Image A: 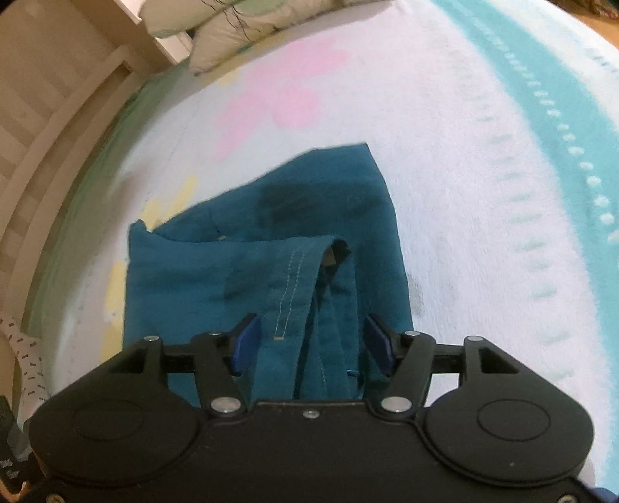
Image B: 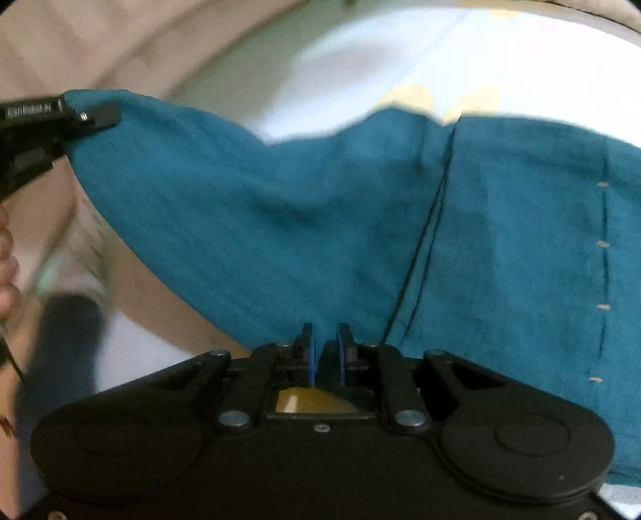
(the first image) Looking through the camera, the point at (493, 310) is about 14.6cm away.
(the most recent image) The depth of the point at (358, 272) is 16.7cm.
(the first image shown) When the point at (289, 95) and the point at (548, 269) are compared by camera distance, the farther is the point at (289, 95).
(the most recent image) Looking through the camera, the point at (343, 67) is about 33.3cm away.
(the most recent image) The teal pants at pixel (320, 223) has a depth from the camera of 18.1cm.
